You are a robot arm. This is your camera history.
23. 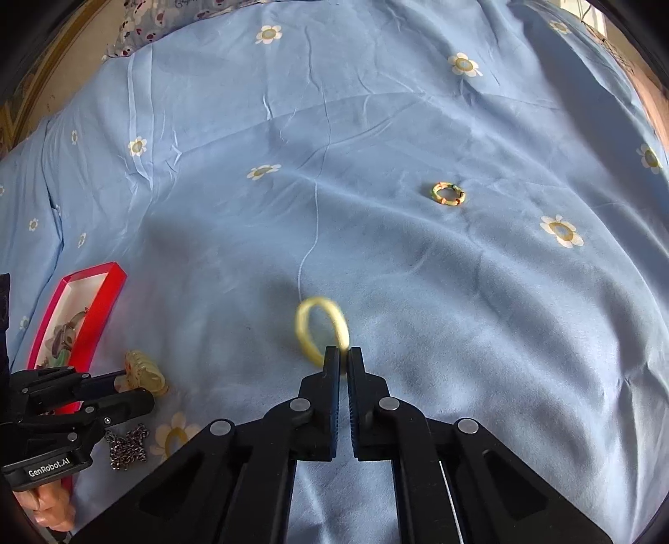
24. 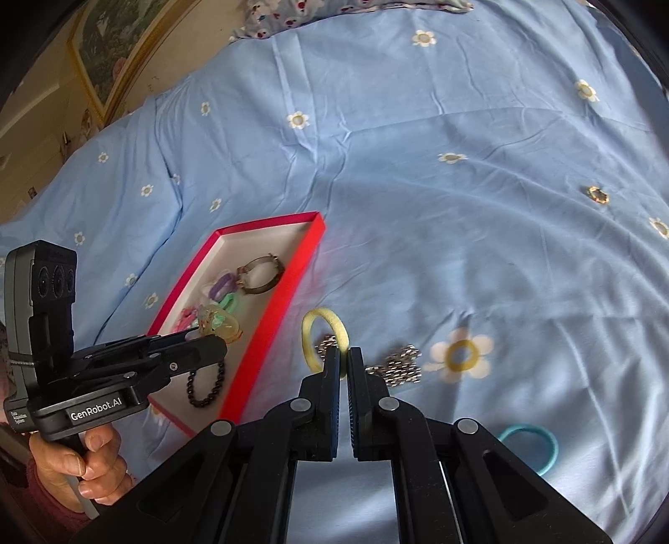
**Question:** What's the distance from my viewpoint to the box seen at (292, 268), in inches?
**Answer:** 10.5 in

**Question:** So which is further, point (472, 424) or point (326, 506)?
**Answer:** point (326, 506)

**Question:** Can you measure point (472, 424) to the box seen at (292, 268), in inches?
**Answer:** 9.0 in

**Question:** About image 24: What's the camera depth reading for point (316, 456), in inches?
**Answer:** 2.6 in

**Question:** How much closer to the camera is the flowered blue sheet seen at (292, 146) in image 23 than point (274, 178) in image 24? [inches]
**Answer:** 8.8 in

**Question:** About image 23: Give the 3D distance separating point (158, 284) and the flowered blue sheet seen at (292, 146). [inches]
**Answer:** 9.4 in

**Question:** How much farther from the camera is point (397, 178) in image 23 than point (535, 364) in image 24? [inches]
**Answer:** 4.0 in

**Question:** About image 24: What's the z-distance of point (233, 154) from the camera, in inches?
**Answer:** 22.3 in

